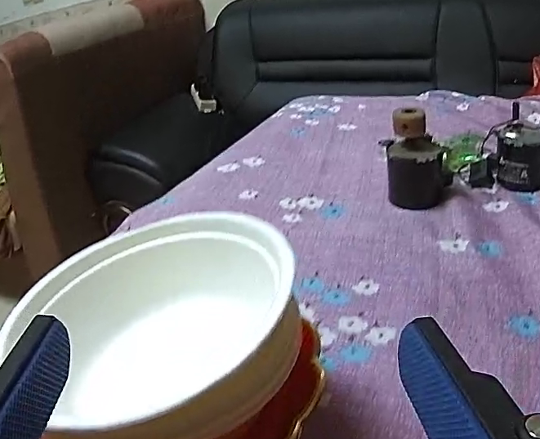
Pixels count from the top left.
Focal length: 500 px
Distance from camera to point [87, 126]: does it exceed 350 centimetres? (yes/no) no
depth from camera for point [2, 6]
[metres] The range from the camera to point [2, 6] is 2.393 metres.
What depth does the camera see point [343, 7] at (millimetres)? The depth of point [343, 7] is 1560 millimetres.
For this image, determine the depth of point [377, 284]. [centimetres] Point [377, 284] lies at roughly 39.4 centimetres from the camera.
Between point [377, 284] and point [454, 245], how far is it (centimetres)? Between point [454, 245] and point [377, 284], the distance is 8.1 centimetres.
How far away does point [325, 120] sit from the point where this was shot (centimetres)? Point [325, 120] appears at a camera distance of 73.4 centimetres.
